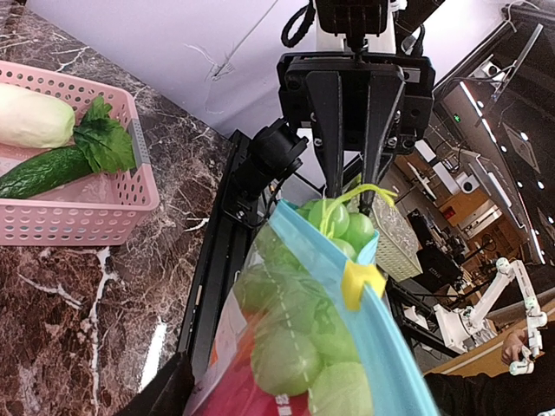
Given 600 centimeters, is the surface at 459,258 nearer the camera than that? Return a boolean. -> True
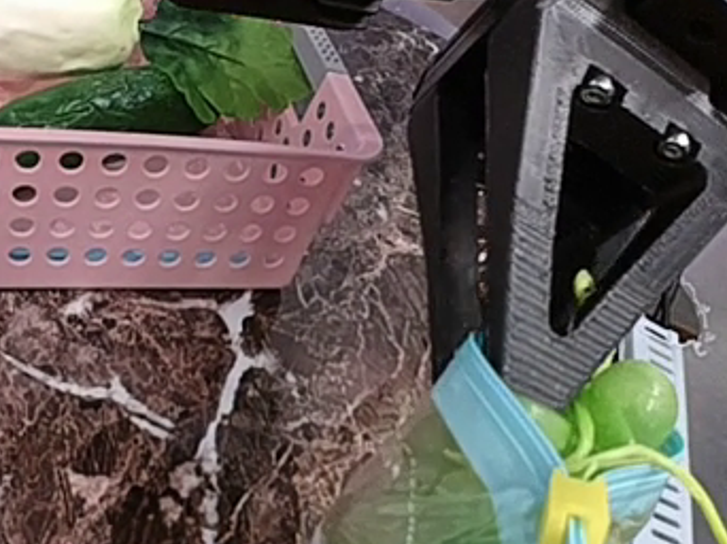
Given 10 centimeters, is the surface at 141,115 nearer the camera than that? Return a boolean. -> False
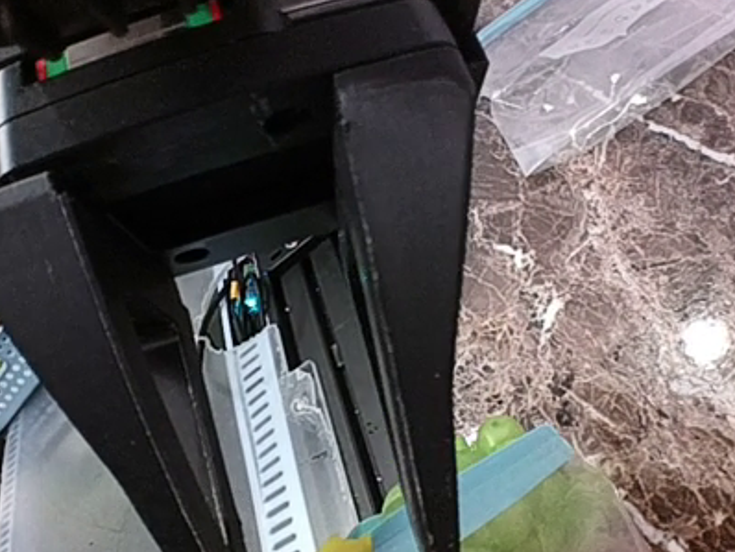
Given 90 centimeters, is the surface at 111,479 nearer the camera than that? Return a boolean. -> True
